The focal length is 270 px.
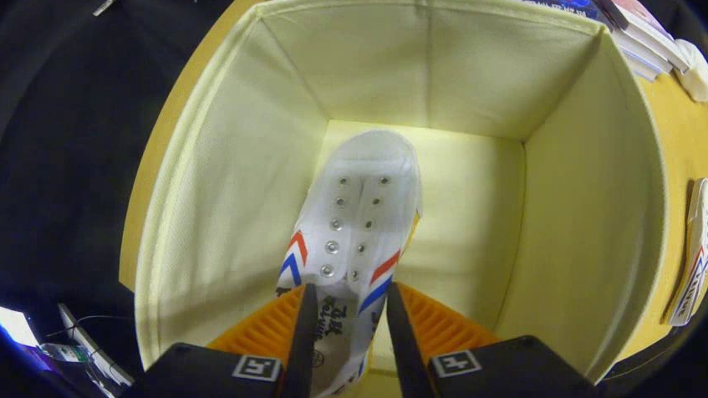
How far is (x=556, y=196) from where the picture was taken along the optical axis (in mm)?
150

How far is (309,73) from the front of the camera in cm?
17.6

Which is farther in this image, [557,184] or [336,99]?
[336,99]

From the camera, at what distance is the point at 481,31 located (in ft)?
0.333

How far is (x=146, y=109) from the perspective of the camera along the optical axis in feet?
2.032

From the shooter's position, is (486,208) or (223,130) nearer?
(223,130)

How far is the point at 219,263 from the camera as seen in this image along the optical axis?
137mm

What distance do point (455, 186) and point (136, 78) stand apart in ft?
2.973

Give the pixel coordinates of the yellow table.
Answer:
[687,137]

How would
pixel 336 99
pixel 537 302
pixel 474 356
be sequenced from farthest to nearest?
pixel 336 99, pixel 537 302, pixel 474 356

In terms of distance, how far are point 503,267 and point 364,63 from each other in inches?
8.46

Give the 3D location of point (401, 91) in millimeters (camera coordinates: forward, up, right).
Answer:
(185, 90, 35)

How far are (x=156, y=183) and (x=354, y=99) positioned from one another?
0.541ft

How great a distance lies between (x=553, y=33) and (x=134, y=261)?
573mm

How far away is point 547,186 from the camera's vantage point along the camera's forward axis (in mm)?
167

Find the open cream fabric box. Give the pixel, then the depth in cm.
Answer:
(211, 154), 12.1 cm

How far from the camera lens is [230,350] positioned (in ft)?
0.254

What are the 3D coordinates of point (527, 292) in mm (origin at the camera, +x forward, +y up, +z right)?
(165, -83, 129)

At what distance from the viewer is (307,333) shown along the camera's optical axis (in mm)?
101

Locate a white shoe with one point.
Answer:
(357, 221)
